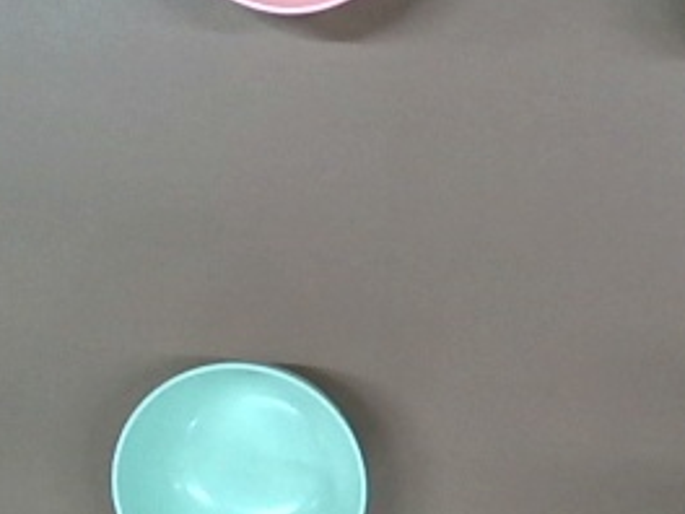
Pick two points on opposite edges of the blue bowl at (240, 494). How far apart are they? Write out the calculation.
Physical span ≈ 13.7 cm
Edge pixels: (112, 484), (364, 484)
Span in pixels = 364 - 112 = 252 px
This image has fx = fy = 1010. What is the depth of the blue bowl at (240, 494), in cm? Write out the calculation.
Depth = focal length × physical span / span in pixels = 1010 × 13.7 / 252 = 54.9 cm
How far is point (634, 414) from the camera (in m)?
0.574
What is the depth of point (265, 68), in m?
0.551
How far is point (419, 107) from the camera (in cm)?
55.2
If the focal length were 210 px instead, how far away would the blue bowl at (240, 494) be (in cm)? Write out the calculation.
Depth = focal length × physical span / span in pixels = 210 × 13.7 / 252 = 11.4 cm
